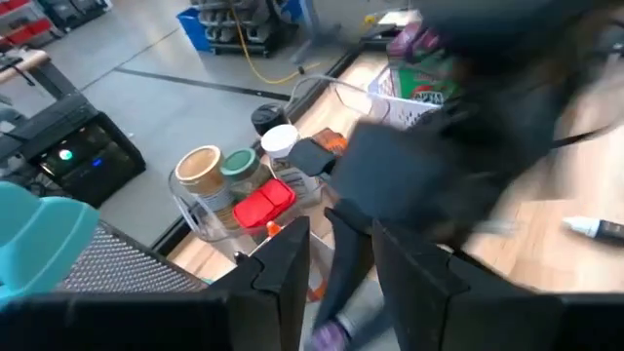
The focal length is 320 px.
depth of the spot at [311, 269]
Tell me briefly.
It's 0.30 m away.

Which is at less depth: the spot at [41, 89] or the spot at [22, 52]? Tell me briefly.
The spot at [22, 52].

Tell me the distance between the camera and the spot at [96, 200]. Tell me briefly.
The camera is 2.11 m from the spot at [96, 200].

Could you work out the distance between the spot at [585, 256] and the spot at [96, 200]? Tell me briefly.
Around 2.51 m.

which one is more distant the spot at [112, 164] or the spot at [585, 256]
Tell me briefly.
The spot at [112, 164] is farther.

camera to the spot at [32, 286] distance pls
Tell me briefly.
Its depth is about 0.20 m.

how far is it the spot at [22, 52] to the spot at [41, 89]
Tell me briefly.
They're about 0.38 m apart.

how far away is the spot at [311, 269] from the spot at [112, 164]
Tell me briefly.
It's about 2.33 m.

